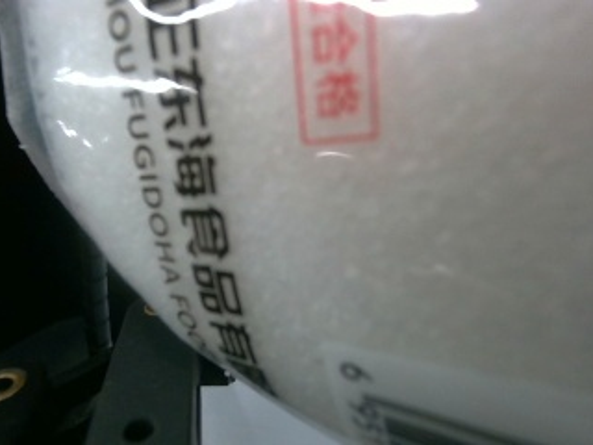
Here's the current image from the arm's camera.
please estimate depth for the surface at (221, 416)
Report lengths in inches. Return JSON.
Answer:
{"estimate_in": 9.8}
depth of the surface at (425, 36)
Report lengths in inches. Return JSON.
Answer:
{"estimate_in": 1.7}
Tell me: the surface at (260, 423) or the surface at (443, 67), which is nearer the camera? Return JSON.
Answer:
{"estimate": "surface at (443, 67)"}
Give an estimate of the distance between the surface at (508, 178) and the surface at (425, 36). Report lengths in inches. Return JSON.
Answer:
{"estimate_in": 0.7}
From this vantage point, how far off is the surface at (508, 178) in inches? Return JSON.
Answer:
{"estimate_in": 1.7}
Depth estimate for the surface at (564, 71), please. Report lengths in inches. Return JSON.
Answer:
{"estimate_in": 1.6}
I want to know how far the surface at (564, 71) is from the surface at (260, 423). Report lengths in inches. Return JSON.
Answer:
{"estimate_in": 9.4}
